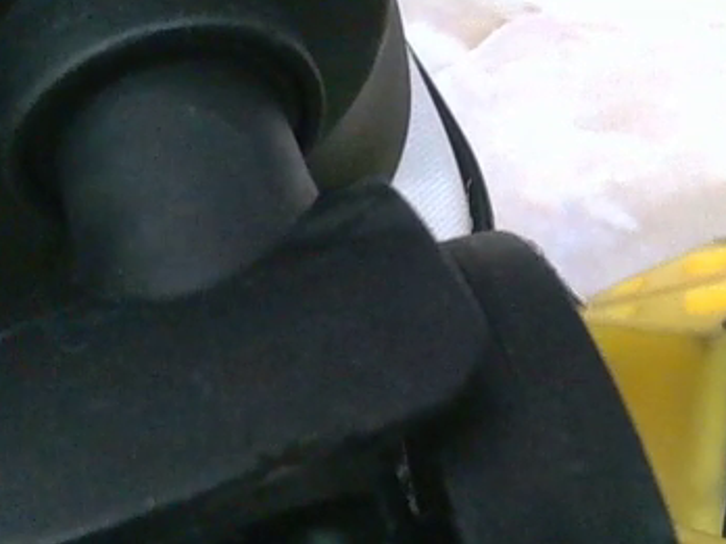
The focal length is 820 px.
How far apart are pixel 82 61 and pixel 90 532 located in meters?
0.039

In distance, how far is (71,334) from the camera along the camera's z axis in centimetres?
6.1

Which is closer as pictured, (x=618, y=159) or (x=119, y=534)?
(x=119, y=534)

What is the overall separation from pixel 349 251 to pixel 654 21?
274mm

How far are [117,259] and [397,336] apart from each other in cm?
2.4

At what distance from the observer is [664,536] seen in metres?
0.053

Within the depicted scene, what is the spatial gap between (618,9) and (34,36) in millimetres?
271

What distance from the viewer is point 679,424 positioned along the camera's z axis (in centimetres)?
11.4

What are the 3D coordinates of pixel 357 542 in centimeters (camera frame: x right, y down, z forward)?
(0.0, 2.0, 6.1)

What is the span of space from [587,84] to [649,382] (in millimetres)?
197

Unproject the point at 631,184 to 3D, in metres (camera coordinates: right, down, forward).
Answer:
(0.091, -0.030, 0.277)

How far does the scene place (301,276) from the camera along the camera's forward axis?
0.202ft

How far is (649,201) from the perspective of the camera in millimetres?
273

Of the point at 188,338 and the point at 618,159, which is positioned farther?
the point at 618,159

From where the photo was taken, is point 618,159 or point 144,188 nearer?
point 144,188

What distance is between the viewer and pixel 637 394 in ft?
0.398

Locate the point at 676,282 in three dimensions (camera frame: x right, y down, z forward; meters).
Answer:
(0.053, 0.002, 0.137)

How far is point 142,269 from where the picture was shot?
0.207 feet

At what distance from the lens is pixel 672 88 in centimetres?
28.6

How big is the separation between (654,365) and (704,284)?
0.066 ft

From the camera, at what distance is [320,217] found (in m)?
0.066
